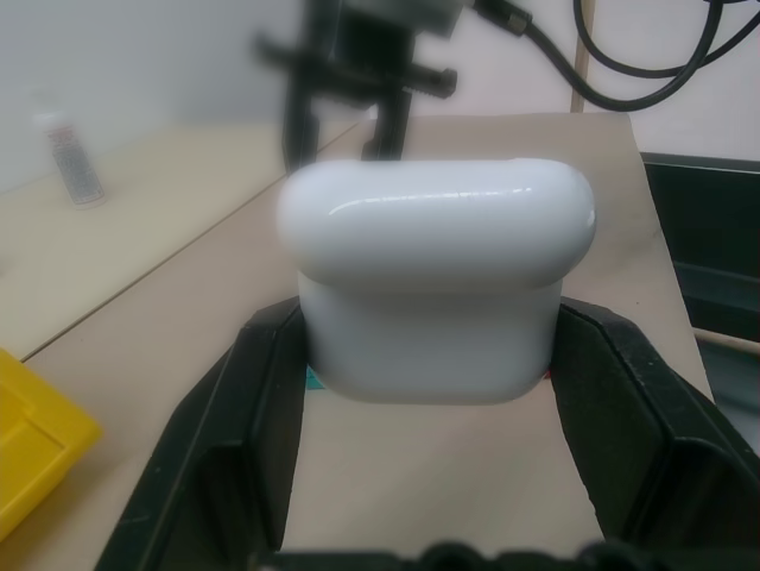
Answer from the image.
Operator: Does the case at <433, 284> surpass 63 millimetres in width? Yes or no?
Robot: no
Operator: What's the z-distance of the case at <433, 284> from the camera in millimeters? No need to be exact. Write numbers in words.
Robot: seventy-six millimetres
